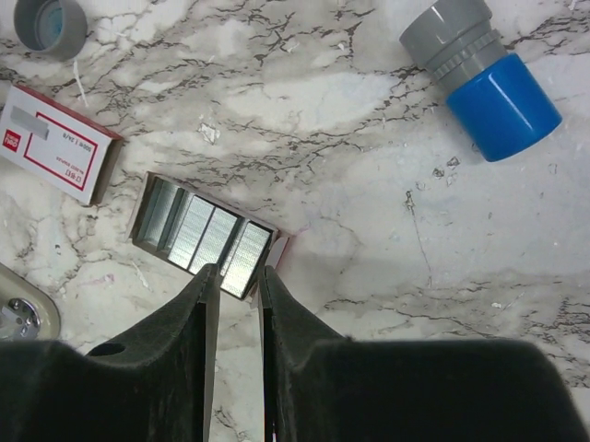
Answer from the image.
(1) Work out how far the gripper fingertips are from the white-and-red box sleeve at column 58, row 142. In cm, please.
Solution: about 13.1 cm
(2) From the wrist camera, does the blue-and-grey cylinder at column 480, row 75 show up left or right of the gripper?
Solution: right
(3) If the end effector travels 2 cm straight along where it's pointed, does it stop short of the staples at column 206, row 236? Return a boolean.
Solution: true
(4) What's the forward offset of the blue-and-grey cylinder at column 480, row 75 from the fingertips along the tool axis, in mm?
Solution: about 48 mm
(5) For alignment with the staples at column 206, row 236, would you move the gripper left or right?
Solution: left
